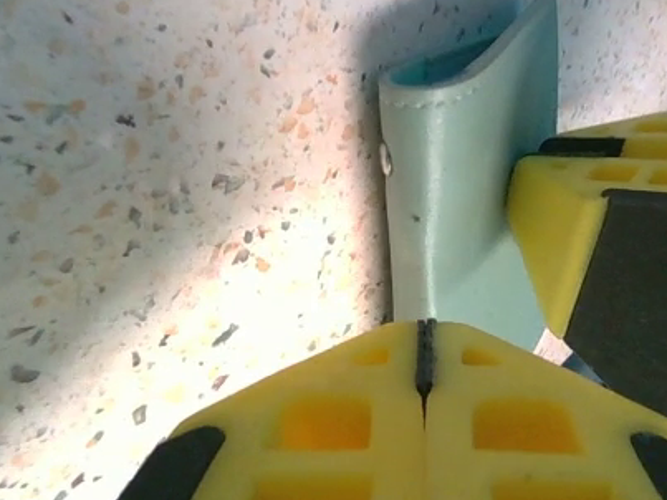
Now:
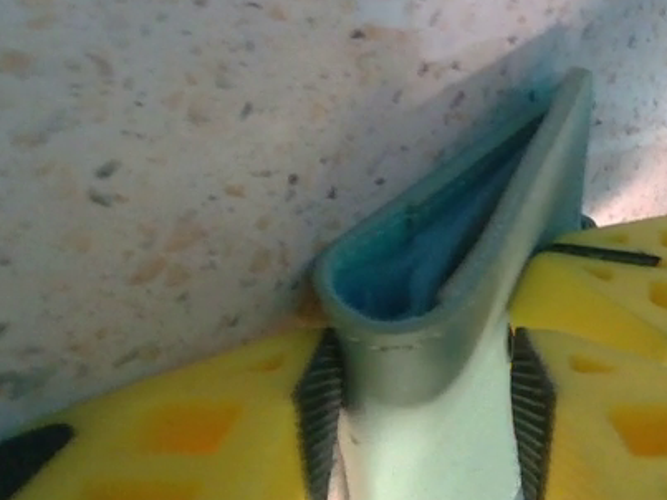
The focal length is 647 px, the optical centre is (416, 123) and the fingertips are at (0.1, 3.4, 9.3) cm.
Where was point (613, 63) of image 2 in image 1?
[573, 19]
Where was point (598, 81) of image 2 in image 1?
[563, 32]
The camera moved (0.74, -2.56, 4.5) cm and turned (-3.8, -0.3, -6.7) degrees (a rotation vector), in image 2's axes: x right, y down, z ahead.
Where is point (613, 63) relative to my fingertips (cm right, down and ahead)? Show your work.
Same point in image 1: (573, 19)
Lens distortion: small
With the camera's turn undone = (573, 19) rotated by (3.8, 0.3, 6.7) degrees = (592, -6)
Disparity in y = -6 − 63 = -69 px
Pixels from centre = -6 − 123 = -129 px
Depth = (focal length × move down − pixels from centre × move ahead) / disparity = (647 × (-2.56) − (-129) × 4.5) / (-69) = (-1656.32 − (-580.5)) / (-69) = -1075.82 / (-69) = 15.6 cm
Right of the camera = (x − centre x) × depth / focal length = (613 − 416) × 15.6 / 647 = 4.7 cm
Down from the camera = (y − centre y) × depth / focal length = (63 − 123) × 15.6 / 647 = -1.4 cm
From the fingertips = (right, down, depth) − fingertips = (4.7, -1.4, 15.6) − (0.1, 3.4, 9.3) = (4.6, -4.8, 6.3) cm
Between the fingers? no
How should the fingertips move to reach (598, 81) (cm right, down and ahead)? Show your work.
Same point in image 1: (563, 32)
Lens distortion: small
With the camera's turn undone = (563, 32) rotated by (3.8, 0.3, 6.7) degrees = (580, 6)
Disparity in y = 6 − 81 = -75 px
Pixels from centre = 6 − 123 = -117 px
Depth = (focal length × move down − pixels from centre × move ahead) / disparity = (647 × (-2.56) − (-117) × 4.5) / (-75) = (-1656.32 − (-526.5)) / (-75) = -1129.82 / (-75) = 15.1 cm
Right of the camera = (x − centre x) × depth / focal length = (598 − 416) × 15.1 / 647 = 4.2 cm
Down from the camera = (y − centre y) × depth / focal length = (81 − 123) × 15.1 / 647 = -1.0 cm
From the fingertips = (right, down, depth) − fingertips = (4.2, -1.0, 15.1) − (0.1, 3.4, 9.3) = (4.1, -4.4, 5.8) cm
Between the fingers? no
